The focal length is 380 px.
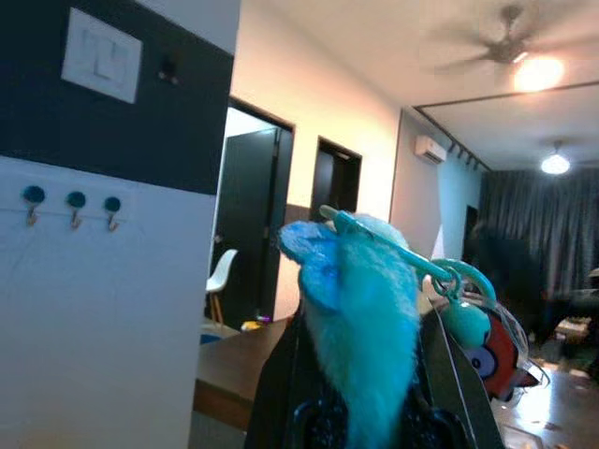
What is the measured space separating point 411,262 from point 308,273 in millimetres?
22

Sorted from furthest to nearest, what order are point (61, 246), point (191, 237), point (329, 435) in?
point (191, 237)
point (61, 246)
point (329, 435)

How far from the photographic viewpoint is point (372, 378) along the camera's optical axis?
64 millimetres

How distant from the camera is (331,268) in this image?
0.074 meters

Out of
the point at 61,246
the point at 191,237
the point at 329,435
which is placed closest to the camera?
the point at 329,435

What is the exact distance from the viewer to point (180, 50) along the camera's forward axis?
0.523m

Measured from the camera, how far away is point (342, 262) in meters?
0.074

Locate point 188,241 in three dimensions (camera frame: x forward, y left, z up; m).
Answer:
(0.572, 0.173, -0.027)

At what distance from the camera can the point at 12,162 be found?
0.389 m

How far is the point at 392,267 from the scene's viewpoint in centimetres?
7.3

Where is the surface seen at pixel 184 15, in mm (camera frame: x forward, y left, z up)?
(527, 165, 291)

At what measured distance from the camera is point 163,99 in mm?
509

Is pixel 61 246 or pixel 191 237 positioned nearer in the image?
pixel 61 246

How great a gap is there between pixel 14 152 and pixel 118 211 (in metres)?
0.126

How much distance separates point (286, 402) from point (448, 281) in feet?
0.152

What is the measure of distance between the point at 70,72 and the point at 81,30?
0.166ft

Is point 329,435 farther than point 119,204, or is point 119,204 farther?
point 119,204

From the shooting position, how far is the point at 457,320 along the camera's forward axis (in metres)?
0.093

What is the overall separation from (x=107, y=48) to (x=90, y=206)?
189mm

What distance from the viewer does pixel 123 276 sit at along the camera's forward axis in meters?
0.489

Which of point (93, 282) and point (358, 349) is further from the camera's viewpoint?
point (93, 282)

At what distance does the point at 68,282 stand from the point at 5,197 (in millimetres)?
112

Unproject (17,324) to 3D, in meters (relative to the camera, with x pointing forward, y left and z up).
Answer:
(0.399, 0.302, -0.106)
